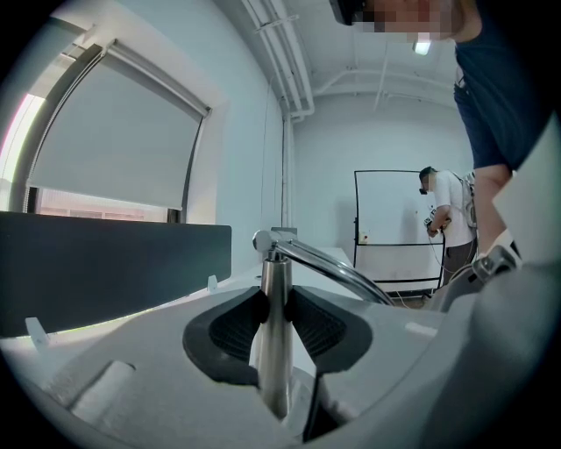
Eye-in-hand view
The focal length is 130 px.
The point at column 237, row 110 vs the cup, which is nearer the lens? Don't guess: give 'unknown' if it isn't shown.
unknown

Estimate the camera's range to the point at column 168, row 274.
308 mm

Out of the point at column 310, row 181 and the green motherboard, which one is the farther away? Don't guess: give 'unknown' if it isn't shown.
unknown

